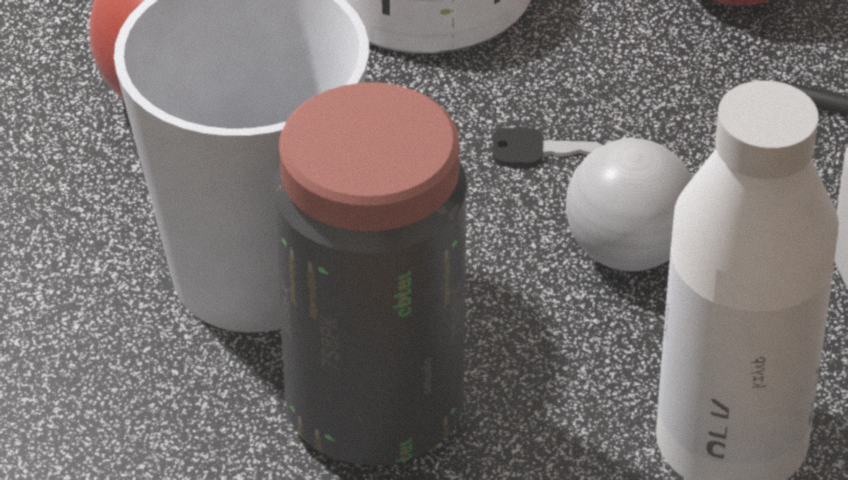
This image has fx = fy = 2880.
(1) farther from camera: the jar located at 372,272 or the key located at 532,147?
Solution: key
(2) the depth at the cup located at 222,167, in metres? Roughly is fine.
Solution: 0.93
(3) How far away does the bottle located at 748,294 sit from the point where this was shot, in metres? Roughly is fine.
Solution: 0.89
